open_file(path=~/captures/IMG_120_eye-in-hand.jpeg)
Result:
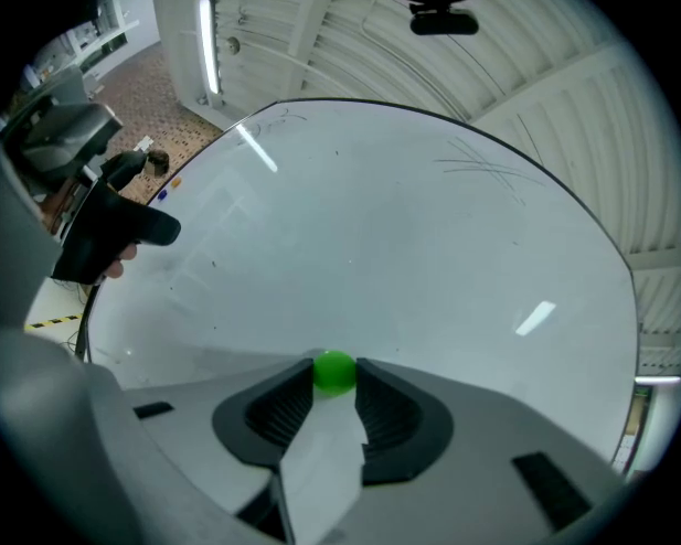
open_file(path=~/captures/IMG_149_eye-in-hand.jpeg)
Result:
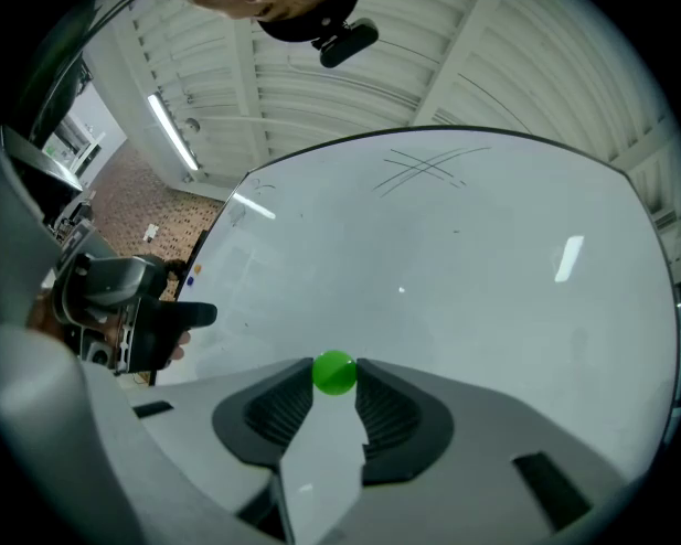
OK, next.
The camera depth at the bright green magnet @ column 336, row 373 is 104 millimeters.
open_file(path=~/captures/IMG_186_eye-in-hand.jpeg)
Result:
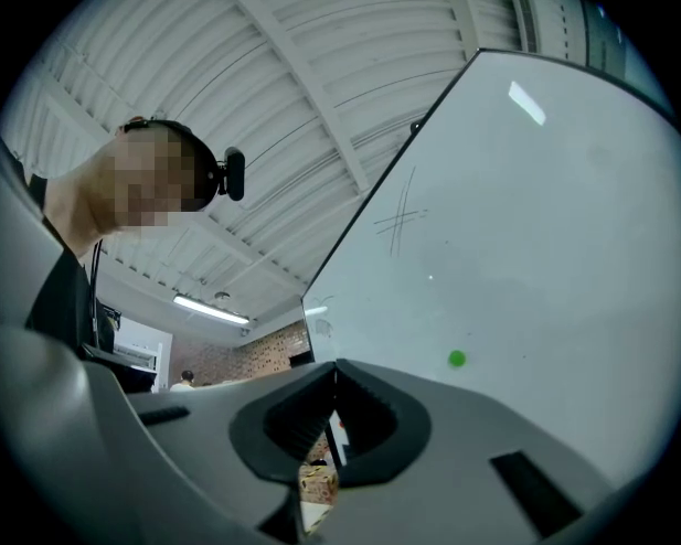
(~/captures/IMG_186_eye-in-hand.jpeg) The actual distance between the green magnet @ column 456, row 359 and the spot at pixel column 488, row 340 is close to 67 millimeters.
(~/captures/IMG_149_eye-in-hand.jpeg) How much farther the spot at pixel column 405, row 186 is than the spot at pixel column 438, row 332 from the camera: 86 millimeters.
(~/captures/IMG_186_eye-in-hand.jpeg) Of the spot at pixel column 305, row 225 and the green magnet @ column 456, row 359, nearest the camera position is the green magnet @ column 456, row 359.
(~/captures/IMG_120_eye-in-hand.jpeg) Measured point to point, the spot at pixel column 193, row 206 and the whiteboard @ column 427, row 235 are 324 millimeters apart.
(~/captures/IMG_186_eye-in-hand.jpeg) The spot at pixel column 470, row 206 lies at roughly 257 millimeters from the camera.
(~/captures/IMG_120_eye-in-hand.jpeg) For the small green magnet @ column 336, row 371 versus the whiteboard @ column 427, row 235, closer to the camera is the small green magnet.
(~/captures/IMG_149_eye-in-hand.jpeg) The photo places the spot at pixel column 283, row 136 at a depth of 1534 millimeters.
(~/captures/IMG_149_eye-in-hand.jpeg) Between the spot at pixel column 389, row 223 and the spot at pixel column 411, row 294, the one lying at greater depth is the spot at pixel column 389, row 223.
